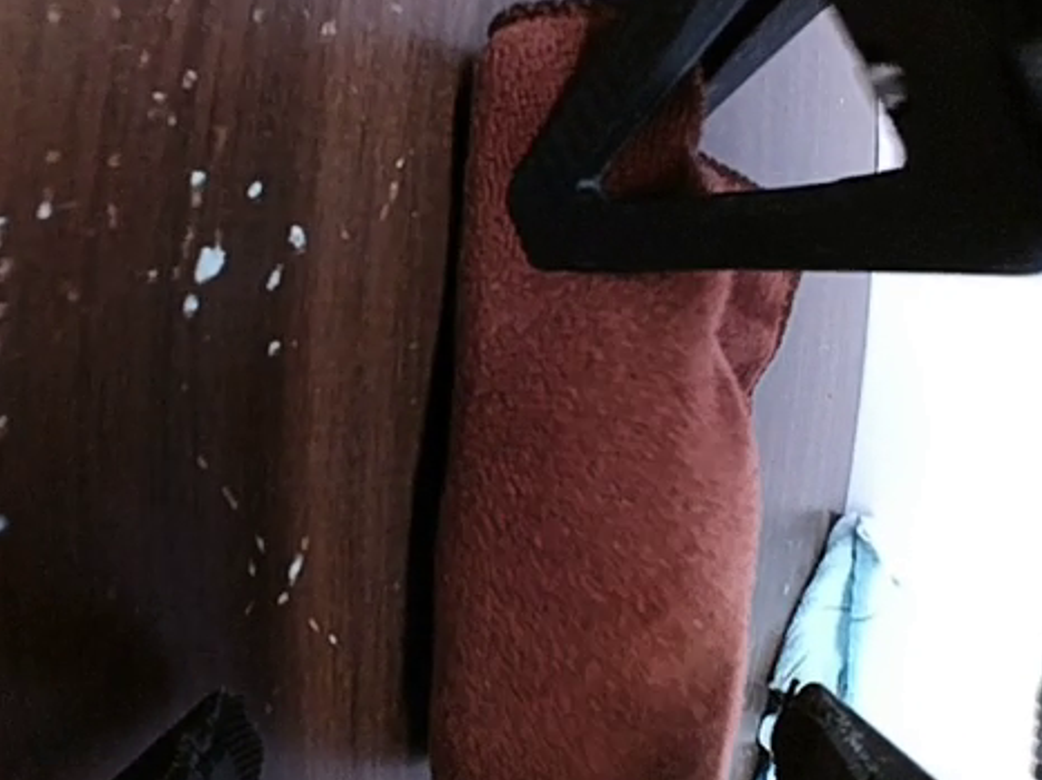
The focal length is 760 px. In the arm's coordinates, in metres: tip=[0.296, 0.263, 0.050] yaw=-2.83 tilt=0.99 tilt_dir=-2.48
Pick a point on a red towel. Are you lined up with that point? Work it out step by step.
Red towel: pixel (598, 530)
Where the gripper would land if lowered straight down: (315, 646)
Offset right in the image ≈ 0.021 m
Offset up in the image ≈ 0.024 m
Image right, in the arm's axes = (cos(yaw), sin(yaw)) = (cos(-2.83), sin(-2.83)) = (-0.952, -0.307)
Image up, in the arm's axes = (-sin(yaw), cos(yaw)) = (0.307, -0.952)
Move = offset right × image right + offset up × image up = 0.021 × (-0.952, -0.307) + 0.024 × (0.307, -0.952) = (-0.013, -0.029) m
Goal = tip + move = (0.296, 0.263) + (-0.013, -0.029) = (0.283, 0.234) m
Distance to move = √((-0.013)² + (-0.029)²) = 0.032 m
Lined up (within 0.02 m)? 0.032 ≥ 0.02, so no
